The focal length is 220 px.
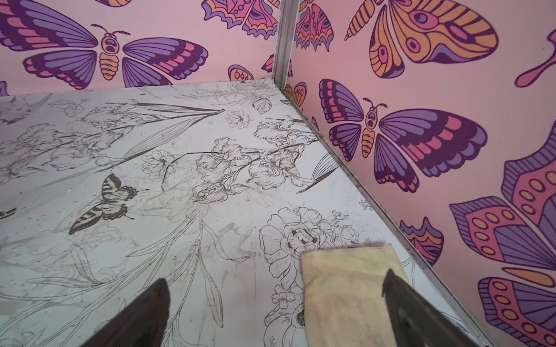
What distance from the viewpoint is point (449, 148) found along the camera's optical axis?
0.937 ft

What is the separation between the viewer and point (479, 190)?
10.50 inches

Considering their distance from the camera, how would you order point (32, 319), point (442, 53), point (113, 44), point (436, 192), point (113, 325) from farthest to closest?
point (113, 44), point (436, 192), point (442, 53), point (32, 319), point (113, 325)

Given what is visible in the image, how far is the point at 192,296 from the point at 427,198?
0.340 meters

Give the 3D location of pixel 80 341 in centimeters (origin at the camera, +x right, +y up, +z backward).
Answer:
(-17.8, -14.1, -19.9)

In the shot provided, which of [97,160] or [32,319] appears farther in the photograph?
[97,160]

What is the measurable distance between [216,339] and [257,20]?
592mm

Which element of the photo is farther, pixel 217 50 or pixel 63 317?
pixel 217 50

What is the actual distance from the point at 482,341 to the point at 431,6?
1.301ft

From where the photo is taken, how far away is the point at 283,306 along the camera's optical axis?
243 mm

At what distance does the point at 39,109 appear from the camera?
385 mm

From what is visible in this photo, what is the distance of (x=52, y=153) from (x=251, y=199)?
309 millimetres

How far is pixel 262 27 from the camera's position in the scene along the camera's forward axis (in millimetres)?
545

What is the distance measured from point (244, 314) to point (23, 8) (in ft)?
1.910

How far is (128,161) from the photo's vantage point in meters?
0.339

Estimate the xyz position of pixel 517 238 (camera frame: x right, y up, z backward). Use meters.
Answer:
(0.265, -0.067, -0.245)

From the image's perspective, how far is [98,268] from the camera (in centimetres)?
23.8

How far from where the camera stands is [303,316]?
24.0 centimetres

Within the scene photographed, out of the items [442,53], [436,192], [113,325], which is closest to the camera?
[113,325]

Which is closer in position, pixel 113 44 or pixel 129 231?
pixel 129 231

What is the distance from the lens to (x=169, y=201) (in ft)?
1.000

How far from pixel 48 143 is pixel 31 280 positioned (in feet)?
0.713

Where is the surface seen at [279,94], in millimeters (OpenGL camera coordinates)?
(3, 188, -548)
